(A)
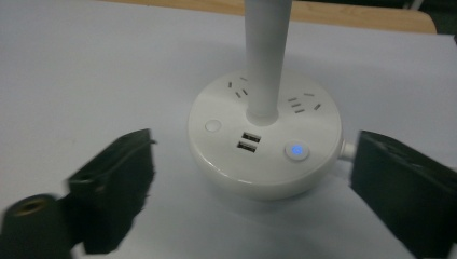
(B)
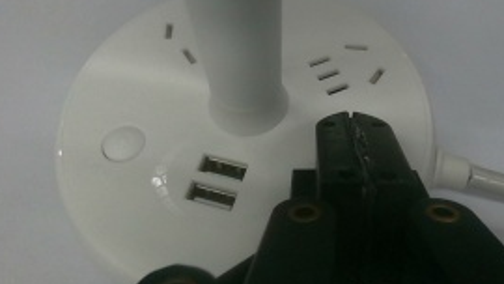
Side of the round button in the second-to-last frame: right.
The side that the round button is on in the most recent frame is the left.
